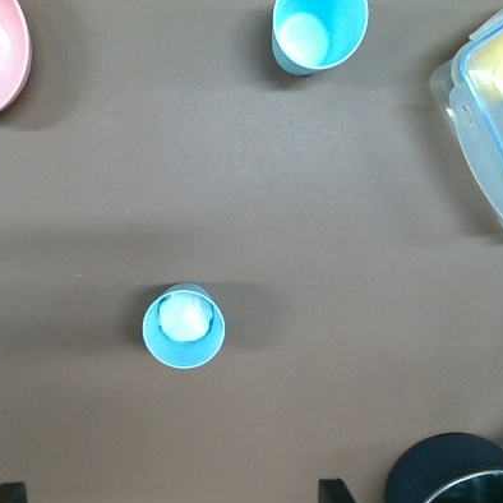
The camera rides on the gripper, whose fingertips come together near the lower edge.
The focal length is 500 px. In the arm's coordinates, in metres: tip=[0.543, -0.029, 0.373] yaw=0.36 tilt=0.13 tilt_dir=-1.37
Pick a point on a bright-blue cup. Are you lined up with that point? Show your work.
Bright-blue cup: at (315, 31)
Going straight down, the gripper lands at: (200, 276)
Offset right in the picture ≈ 0.112 m
Offset up in the picture ≈ 0.235 m
Picture right, in the arm's axes = (cos(yaw), sin(yaw)) = (cos(0.36), sin(0.36)) = (0.936, 0.352)
Picture up, in the arm's axes = (-sin(yaw), cos(yaw)) = (-0.352, 0.936)
Move = offset right · picture right + offset up · picture up = 0.112 · (0.936, 0.352) + 0.235 · (-0.352, 0.936) = (0.022, 0.259) m
New position = tip + move = (0.543, -0.029) + (0.022, 0.259) = (0.565, 0.230) m
Length of the move = √(0.022² + 0.259²) = 0.260 m
Lined up (within 0.02 m)? 0.260 ≥ 0.02, so no
